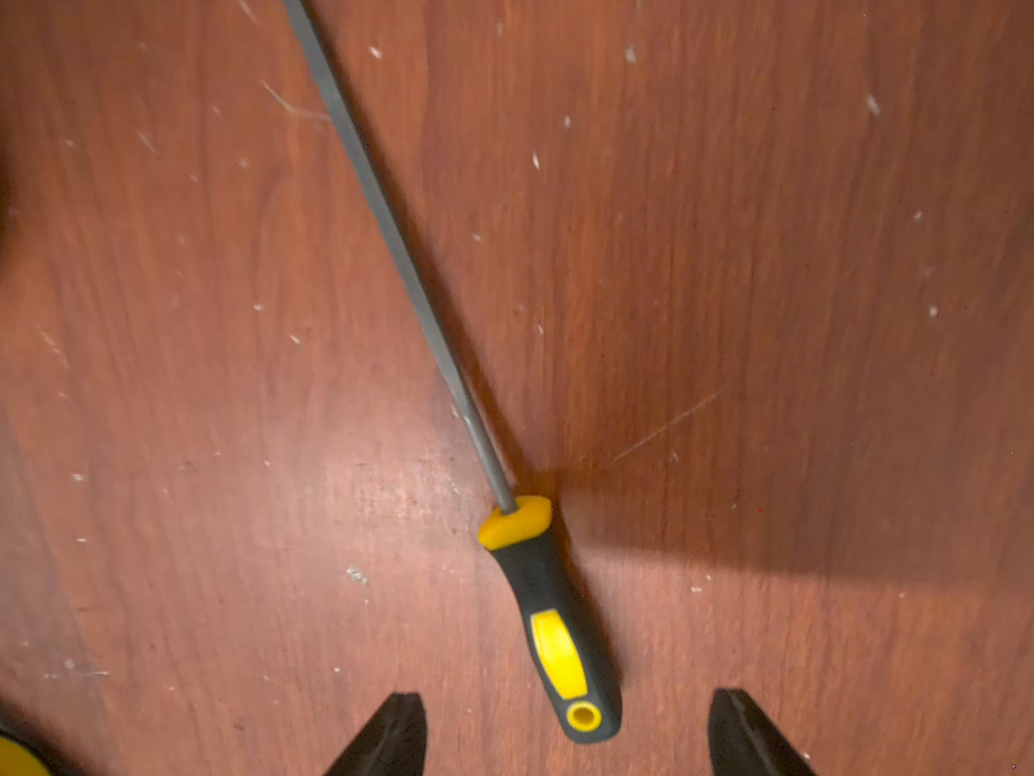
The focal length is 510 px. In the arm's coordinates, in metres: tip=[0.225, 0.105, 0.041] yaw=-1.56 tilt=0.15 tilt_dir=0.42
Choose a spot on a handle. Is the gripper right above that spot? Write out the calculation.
Handle: at (551, 610)
Where the gripper would land: (584, 641)
Error right in the picture ≈ -0.007 m
Error up in the picture ≈ 0.007 m
Picture right, in the arm's axes = (cos(yaw), sin(yaw)) = (cos(-1.56), sin(-1.56)) = (0.011, -1.000)
Picture up, in the arm's axes = (-sin(yaw), cos(yaw)) = (1.000, 0.011)
Move = error right * picture right + error up * picture up = -0.007 * (0.011, -1.000) + 0.007 * (1.000, 0.011) = (0.007, 0.007) m
Goal = tip + move = (0.225, 0.105) + (0.007, 0.007) = (0.232, 0.112) m
Length of the move = sqrt(0.007^2 + 0.007^2) = 0.010 m
Lined up (within 0.02 m)? 0.010 < 0.02, so yes
